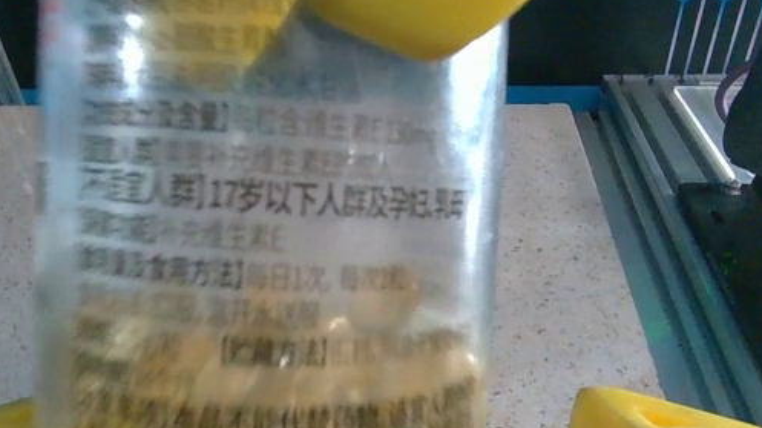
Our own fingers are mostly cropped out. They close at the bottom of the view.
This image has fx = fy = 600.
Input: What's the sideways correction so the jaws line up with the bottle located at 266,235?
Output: 0.7 centimetres left.
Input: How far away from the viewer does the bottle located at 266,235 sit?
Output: Around 5.0 centimetres.
